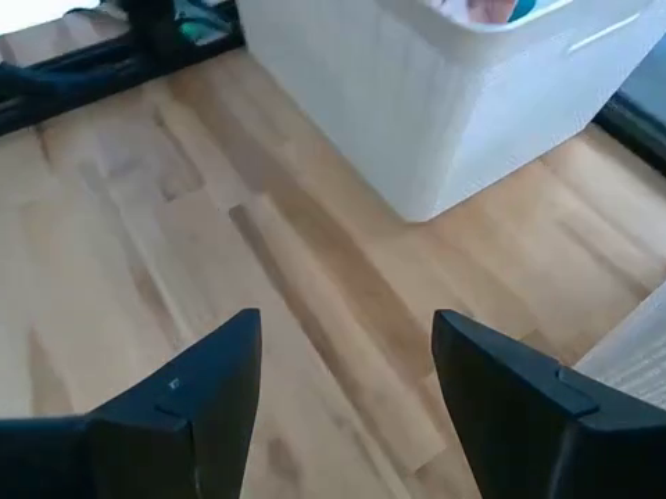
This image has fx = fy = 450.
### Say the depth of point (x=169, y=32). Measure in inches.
19.8 in.

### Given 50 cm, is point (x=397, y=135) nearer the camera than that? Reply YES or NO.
YES.

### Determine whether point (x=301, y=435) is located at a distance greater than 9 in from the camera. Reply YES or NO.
YES.

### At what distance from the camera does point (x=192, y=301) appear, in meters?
0.384 m.

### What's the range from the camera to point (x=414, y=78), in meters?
0.299 m.

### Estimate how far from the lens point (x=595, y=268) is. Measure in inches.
16.5 in.

